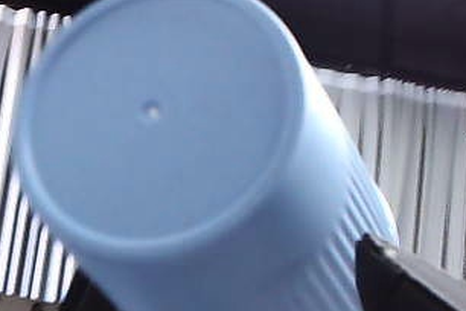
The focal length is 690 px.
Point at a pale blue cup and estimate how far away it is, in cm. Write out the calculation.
Pixel: (189, 160)
Edges: (99, 284), (327, 98)
Span in the image = √((327 − 99)² + (284 − 98)²) = 294 px
Actual span ≈ 6.6 cm
Distance from the camera = focal length × actual span ÷ span in the image = 690 × 6.6 ÷ 294 = 15.5 cm
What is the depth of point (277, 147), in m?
0.143
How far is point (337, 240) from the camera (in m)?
0.156
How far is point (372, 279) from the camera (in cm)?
12.4
